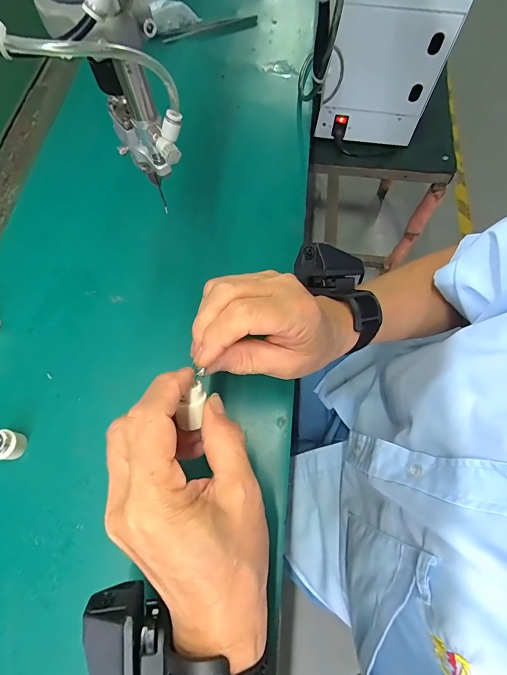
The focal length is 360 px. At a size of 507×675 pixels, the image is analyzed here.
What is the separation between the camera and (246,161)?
421 millimetres

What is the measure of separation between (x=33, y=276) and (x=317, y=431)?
39.9 centimetres

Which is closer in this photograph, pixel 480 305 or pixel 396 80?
pixel 480 305

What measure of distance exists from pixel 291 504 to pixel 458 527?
270mm

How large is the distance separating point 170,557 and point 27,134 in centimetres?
48.6

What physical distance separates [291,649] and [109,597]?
2.571 ft

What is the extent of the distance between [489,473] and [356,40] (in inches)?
28.54

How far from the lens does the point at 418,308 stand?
0.327 metres

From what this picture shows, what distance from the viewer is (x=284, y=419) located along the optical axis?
0.956 ft

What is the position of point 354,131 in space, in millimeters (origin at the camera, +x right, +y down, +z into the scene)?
(212, -434, 743)

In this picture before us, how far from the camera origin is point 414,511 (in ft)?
0.769

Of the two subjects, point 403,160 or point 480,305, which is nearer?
point 480,305

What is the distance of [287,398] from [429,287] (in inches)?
6.64

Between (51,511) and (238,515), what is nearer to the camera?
(238,515)

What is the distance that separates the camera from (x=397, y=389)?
0.325 metres

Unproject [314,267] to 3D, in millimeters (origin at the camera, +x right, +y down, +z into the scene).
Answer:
(50, -57, 292)

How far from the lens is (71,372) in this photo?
1.013ft

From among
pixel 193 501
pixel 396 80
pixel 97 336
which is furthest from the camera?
pixel 396 80

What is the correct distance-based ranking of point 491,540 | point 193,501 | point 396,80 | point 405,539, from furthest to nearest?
point 396,80
point 405,539
point 491,540
point 193,501

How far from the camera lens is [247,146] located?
17.03 inches

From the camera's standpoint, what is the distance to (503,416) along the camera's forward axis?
0.216m

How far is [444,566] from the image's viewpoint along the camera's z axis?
21.3 centimetres

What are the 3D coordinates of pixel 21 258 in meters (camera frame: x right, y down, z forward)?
(-0.226, -0.077, 0.348)
